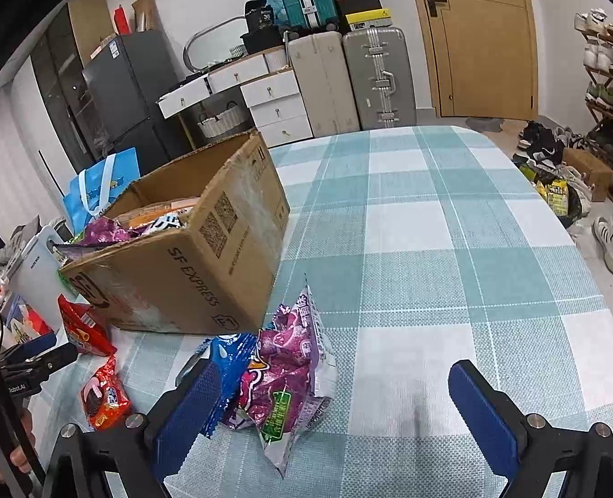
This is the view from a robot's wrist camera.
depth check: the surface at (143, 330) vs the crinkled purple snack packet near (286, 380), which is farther the surface at (143, 330)
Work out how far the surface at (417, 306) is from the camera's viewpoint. about 0.176 m
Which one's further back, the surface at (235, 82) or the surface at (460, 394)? the surface at (235, 82)
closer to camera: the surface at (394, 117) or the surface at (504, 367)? the surface at (504, 367)
